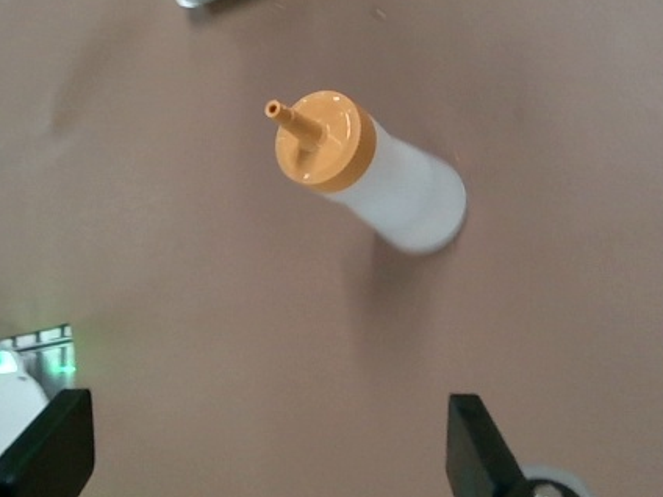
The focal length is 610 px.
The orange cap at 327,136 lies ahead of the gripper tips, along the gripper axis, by 156 mm.
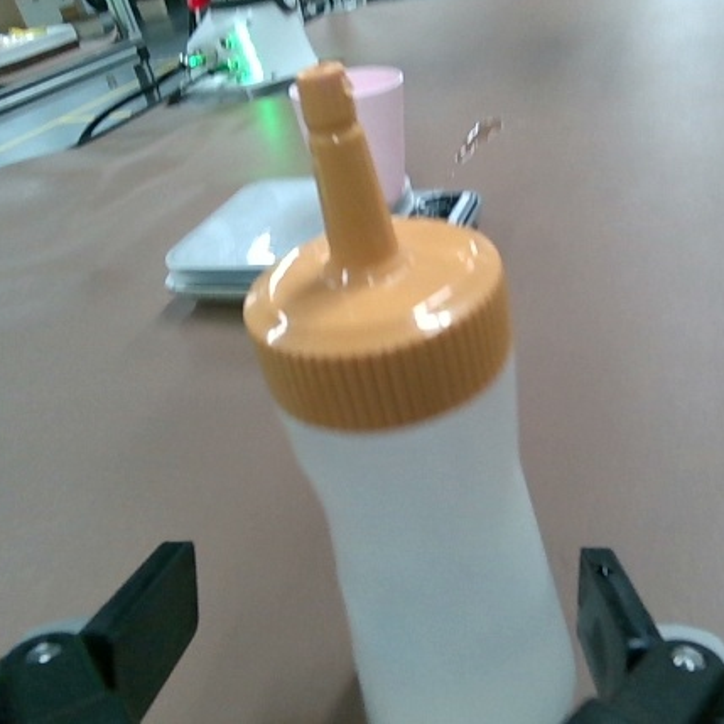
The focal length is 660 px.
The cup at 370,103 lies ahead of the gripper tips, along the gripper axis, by 262 mm.
